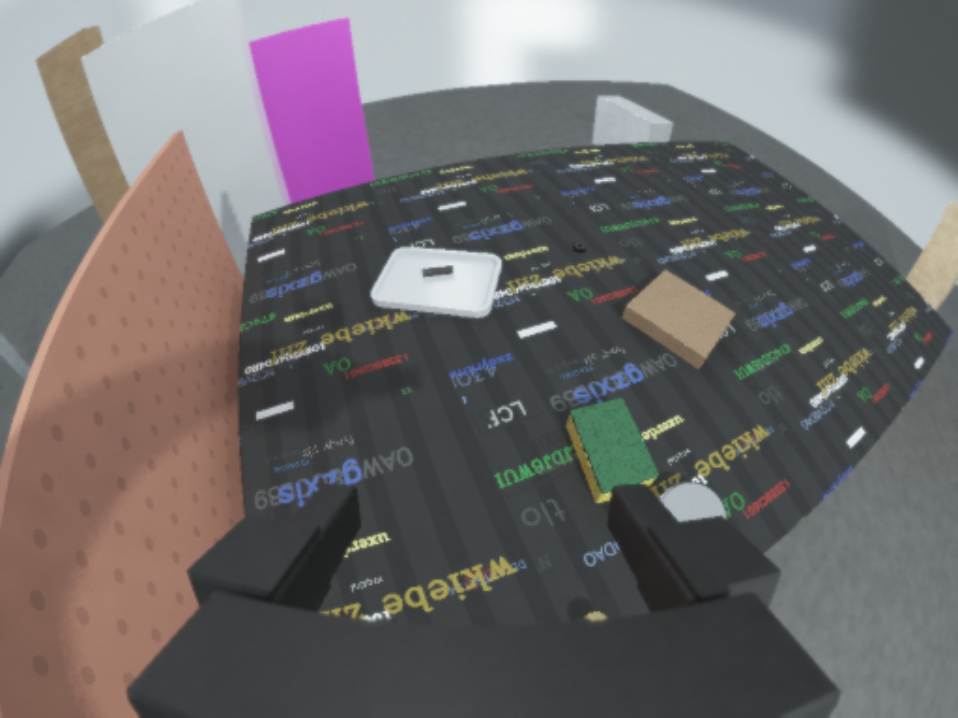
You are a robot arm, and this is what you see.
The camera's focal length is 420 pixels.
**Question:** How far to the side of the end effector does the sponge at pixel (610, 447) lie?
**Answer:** Something like 14cm right.

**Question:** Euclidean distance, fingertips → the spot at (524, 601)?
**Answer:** 29cm.

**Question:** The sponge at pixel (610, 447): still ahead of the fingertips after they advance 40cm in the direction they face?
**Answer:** no

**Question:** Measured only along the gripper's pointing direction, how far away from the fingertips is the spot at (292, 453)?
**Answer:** Approximately 32cm.

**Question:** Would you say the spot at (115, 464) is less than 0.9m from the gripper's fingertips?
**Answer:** yes

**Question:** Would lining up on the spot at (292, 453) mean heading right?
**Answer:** no

